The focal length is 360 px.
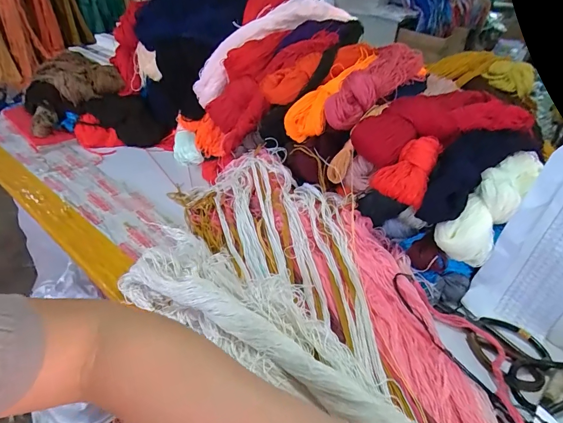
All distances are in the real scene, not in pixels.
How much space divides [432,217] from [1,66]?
8.153ft

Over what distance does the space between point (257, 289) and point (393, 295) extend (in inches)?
8.19

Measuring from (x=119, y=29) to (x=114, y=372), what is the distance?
98.6cm

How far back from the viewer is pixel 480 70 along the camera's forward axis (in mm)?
961

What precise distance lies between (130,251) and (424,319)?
1.594 ft

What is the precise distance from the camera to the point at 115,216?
2.320 ft

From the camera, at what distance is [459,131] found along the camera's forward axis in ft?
1.98

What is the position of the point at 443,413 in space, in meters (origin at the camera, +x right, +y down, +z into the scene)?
(0.164, 0.204, 0.366)

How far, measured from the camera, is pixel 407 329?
1.553ft

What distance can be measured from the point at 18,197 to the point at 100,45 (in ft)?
1.84

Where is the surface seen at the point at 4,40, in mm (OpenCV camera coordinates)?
(-1580, -978, 2069)

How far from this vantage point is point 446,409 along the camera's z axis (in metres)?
0.37

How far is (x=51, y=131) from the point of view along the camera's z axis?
0.92m

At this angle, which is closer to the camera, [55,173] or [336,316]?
[336,316]

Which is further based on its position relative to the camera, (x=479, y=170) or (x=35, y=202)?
(x=35, y=202)

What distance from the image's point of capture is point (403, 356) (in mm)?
432

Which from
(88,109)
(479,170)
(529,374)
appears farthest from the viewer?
(88,109)

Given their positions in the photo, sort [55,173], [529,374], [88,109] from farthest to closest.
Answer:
[88,109] > [55,173] > [529,374]

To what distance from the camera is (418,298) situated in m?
0.52

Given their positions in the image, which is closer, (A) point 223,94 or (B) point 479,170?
(B) point 479,170

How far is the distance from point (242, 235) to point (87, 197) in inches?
14.09

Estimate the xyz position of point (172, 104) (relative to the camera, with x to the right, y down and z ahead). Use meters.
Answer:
(-0.305, -0.298, 1.011)

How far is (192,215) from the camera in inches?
27.48
